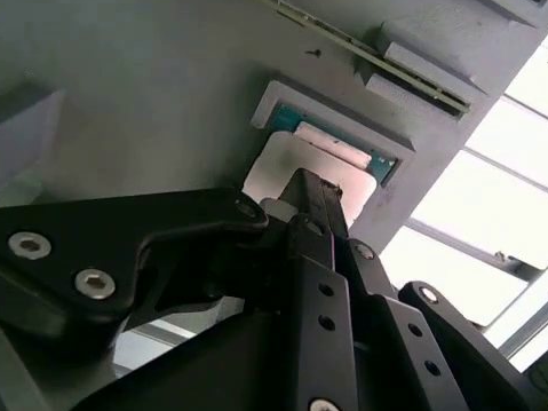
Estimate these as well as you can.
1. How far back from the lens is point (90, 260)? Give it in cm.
7.7 cm
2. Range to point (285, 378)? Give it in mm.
68 mm
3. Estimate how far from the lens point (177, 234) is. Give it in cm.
9.6 cm
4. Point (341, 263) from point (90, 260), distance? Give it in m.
0.069 m
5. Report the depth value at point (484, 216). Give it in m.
0.190 m
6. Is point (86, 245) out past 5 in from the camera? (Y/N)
N
